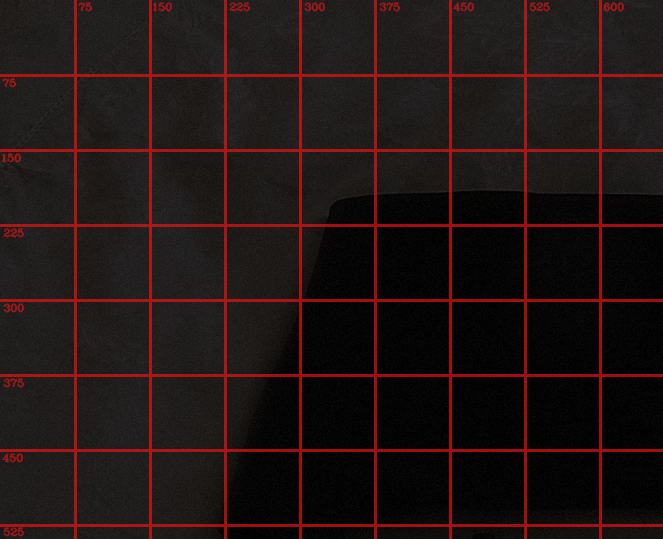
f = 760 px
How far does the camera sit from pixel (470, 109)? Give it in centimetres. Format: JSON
{"answer_cm": 42.5}

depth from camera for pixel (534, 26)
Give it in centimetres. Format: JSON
{"answer_cm": 46.1}

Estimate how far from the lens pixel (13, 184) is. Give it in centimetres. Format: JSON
{"answer_cm": 42.2}

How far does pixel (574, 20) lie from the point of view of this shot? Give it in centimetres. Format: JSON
{"answer_cm": 46.0}

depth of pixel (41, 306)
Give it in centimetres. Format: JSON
{"answer_cm": 37.8}

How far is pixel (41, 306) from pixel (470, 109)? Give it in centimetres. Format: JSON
{"answer_cm": 26.3}

